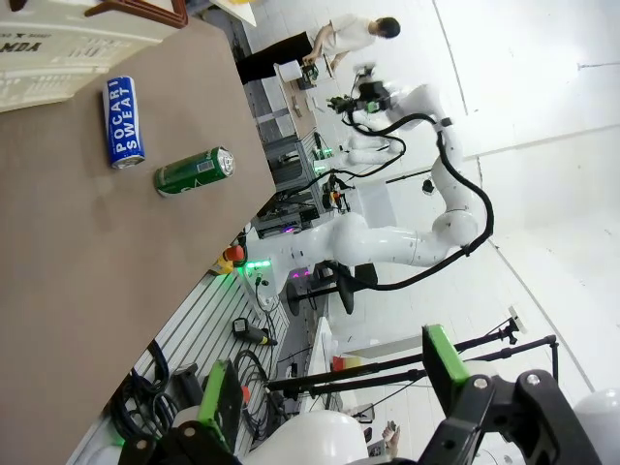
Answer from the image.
**Could you check which is nearer to the camera, the blue can at column 122, row 120 or pixel column 318, row 303? Use a full sentence.**
Measured from the camera, the closer of the blue can at column 122, row 120 and pixel column 318, row 303 is the blue can at column 122, row 120.

**Can you tell how far pixel column 510, row 56 is from the camera? Use m. Use a full sentence.**
Looking through the camera, pixel column 510, row 56 is about 3.29 meters away.

**depth check: pixel column 609, row 178 vs pixel column 301, row 117, which is farther
Use a full sentence.**
Checking pixel column 609, row 178 against pixel column 301, row 117, the farther from the camera turns out to be pixel column 609, row 178.

